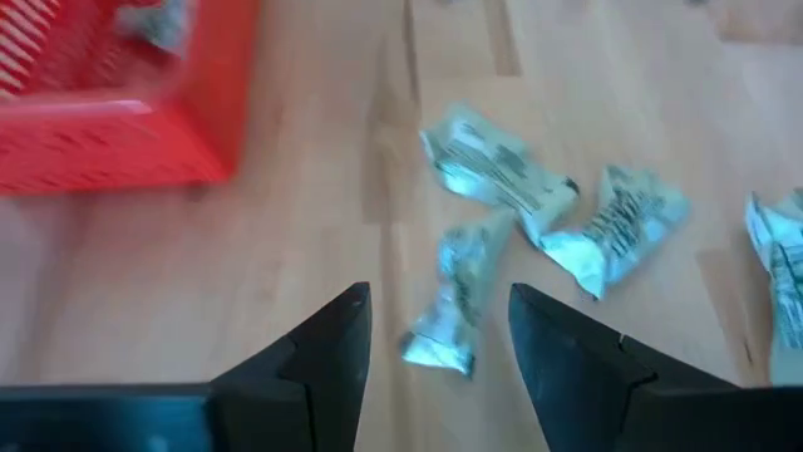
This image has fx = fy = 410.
(1) how far left-right is the red basket at (123, 113) relative to the hand
[A] right by 3.0 in
[B] left by 3.0 in
Solution: [B] left by 3.0 in
(2) How far ahead along the tool axis is the wrapper at (597, 251) from the TCP?
[A] 1.3 in
[B] 0.7 in
Solution: [B] 0.7 in
(3) The wrapper at (597, 251) sits on which side of the fingers, left or right?
[A] right
[B] left
Solution: [A] right
(4) In the eye-in-hand camera, how far vertically is the red basket at (123, 113) from the gripper's approach line?
[A] down by 1.9 in
[B] up by 1.9 in
Solution: [B] up by 1.9 in
